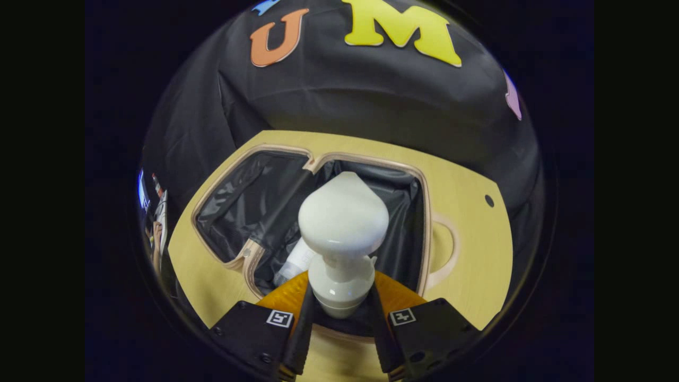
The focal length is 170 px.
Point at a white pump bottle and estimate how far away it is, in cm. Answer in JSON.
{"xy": [342, 220], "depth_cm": 7.0}
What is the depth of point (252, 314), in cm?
6.4
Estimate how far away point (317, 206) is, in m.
0.07
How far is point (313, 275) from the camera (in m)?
0.11
